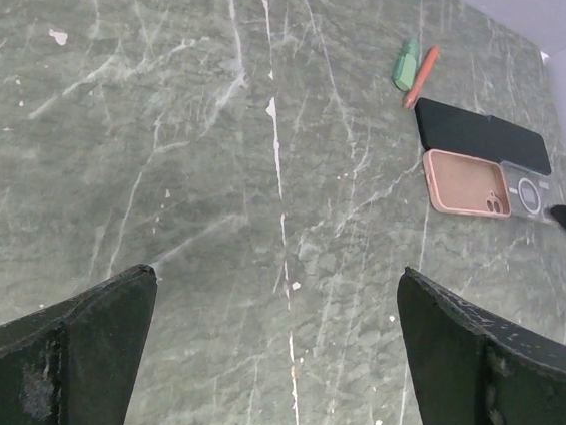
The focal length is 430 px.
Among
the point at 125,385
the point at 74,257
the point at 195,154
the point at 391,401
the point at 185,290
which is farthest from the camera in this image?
the point at 391,401

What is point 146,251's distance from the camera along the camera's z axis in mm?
307

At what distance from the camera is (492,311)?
50.1cm

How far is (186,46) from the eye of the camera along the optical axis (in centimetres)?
37.4

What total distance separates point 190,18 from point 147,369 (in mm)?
291

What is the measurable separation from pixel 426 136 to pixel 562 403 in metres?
0.489

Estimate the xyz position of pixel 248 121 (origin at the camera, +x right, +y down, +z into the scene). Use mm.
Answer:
(-30, -80, 387)

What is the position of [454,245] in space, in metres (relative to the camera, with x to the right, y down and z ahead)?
(0.199, 0.038, 0.495)

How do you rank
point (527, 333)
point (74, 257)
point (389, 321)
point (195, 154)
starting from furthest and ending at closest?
point (389, 321) → point (195, 154) → point (74, 257) → point (527, 333)

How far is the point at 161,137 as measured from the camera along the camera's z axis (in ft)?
1.108

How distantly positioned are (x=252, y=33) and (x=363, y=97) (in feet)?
0.460

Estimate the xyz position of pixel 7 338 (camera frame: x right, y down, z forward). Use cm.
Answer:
(-5.4, 2.5, 8.5)

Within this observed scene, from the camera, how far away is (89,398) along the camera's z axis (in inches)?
4.01

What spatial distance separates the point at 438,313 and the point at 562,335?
1.953 feet

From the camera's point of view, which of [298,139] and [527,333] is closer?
[527,333]

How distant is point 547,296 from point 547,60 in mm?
515

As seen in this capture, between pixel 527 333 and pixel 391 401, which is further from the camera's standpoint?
pixel 391 401

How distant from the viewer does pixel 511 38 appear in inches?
29.23

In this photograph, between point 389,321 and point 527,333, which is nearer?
point 527,333

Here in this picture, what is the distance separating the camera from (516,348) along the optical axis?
0.078 meters

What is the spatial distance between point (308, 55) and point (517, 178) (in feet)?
1.223

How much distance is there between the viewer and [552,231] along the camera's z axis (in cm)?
63.3

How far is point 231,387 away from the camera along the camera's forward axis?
0.311 m
